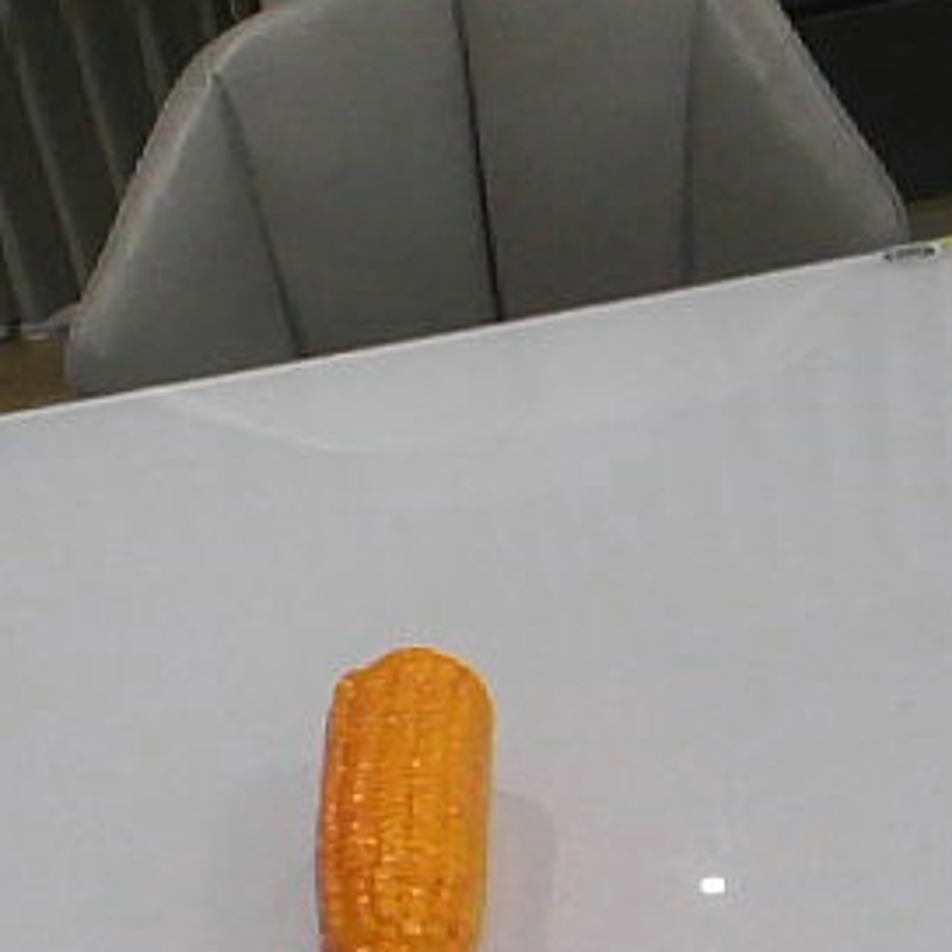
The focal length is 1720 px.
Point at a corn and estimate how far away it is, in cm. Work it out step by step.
Pixel: (414, 719)
Edges: (321, 830), (486, 838)
Span in the image = sqrt((486 - 321)^2 + (838 - 830)^2) = 165 px
True span: about 4.0 cm
Depth = focal length * true span / span in the image = 1720 * 4.0 / 165 = 41.7 cm
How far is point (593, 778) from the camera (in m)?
0.482
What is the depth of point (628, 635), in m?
0.553
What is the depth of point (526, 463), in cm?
69.8
